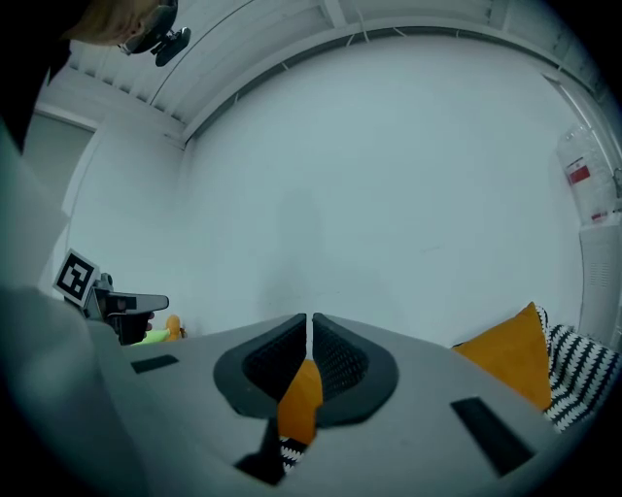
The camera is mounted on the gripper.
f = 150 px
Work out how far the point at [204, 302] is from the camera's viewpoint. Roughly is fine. The depth is 0.81 m.
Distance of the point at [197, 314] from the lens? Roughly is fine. Its depth is about 0.84 m.
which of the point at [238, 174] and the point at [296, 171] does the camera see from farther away That's the point at [238, 174].
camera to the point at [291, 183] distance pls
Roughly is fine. I'd say 0.62 m.
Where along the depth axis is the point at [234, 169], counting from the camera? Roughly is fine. 0.80 m or so.
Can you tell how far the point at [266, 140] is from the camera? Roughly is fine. Maybe 0.71 m.
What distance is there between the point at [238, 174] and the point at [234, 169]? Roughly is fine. About 0.07 m.
